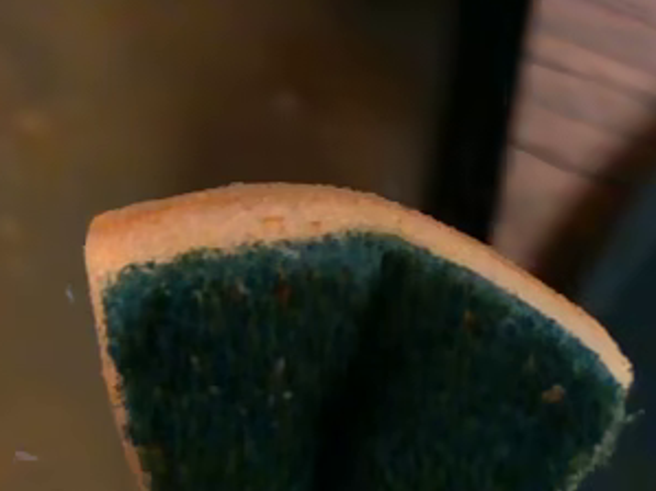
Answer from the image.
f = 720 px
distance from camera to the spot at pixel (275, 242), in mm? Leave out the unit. 70
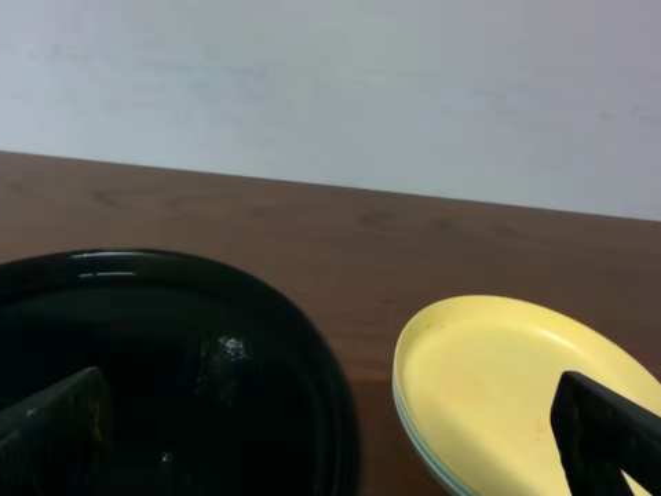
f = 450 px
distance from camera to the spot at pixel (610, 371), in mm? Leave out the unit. 327
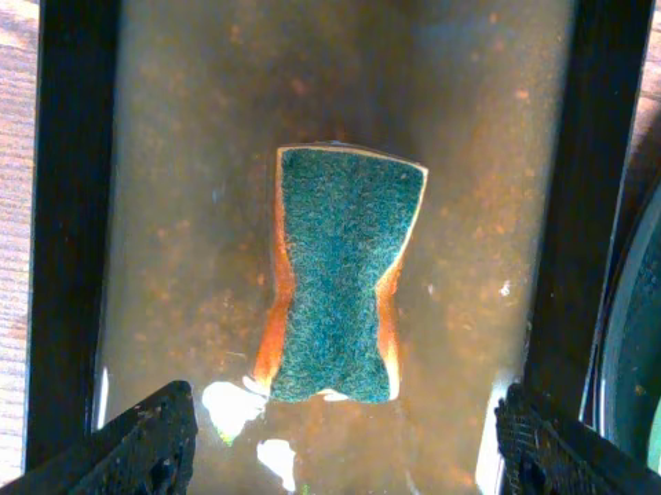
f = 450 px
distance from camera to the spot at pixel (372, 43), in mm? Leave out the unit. 174
